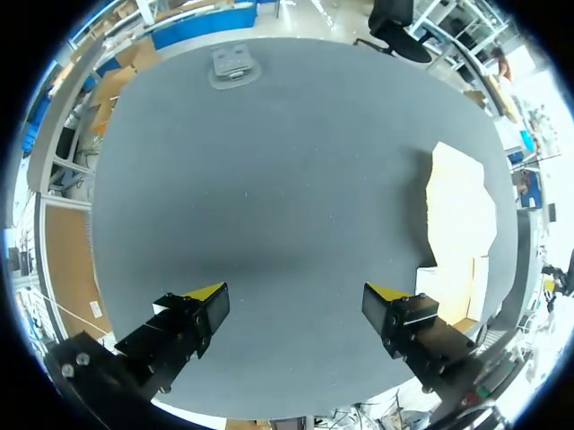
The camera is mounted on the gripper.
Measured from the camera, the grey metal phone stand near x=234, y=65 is 0.197 m away.
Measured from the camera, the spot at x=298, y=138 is 0.225 m away.
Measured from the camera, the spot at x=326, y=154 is 0.228 m away.
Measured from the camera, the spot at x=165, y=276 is 0.192 m away.
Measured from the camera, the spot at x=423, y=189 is 0.244 m away.
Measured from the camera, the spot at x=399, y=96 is 0.257 m away.
